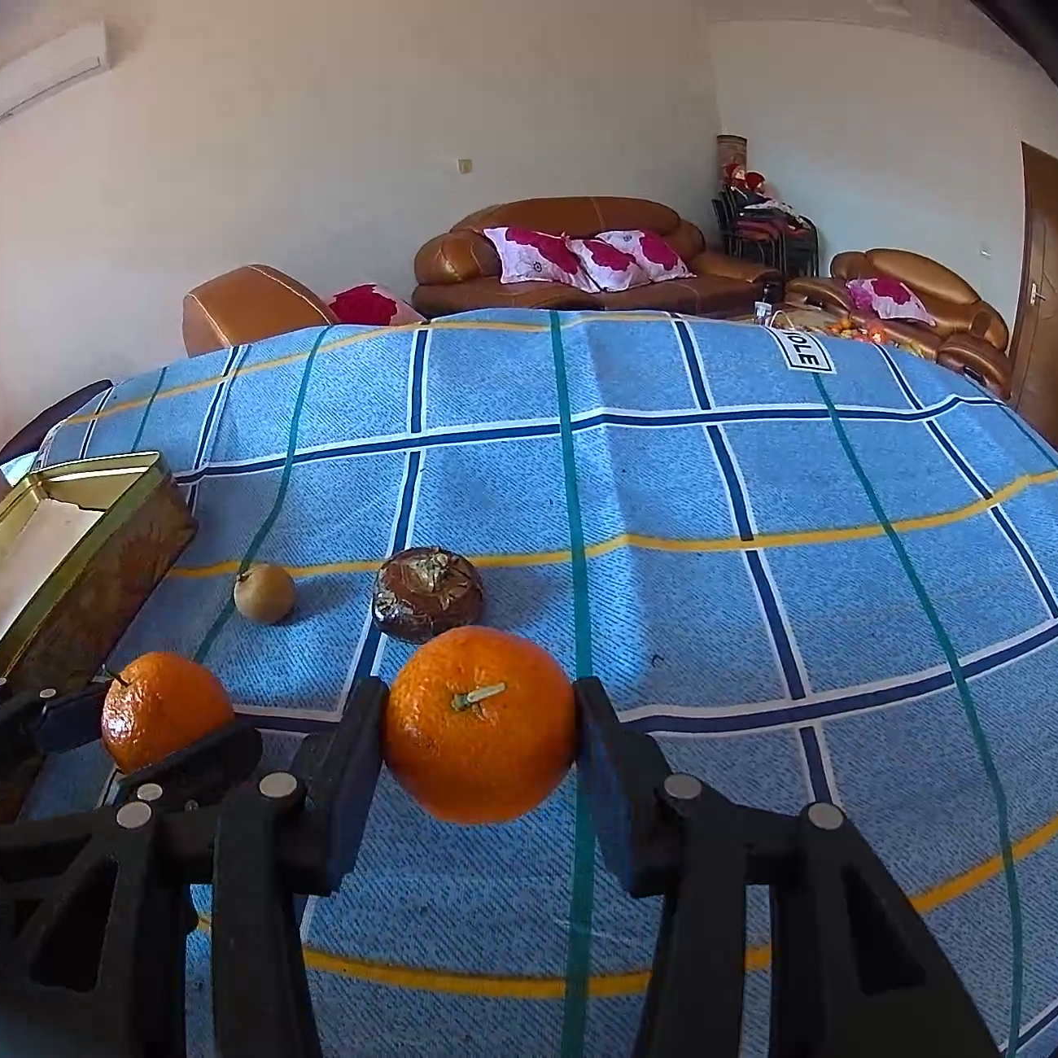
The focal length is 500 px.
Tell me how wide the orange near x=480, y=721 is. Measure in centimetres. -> I'd put it at 4 cm.
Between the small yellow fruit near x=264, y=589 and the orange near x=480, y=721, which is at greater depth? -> The small yellow fruit is deeper.
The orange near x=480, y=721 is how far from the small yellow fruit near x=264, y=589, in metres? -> They're about 0.13 m apart.
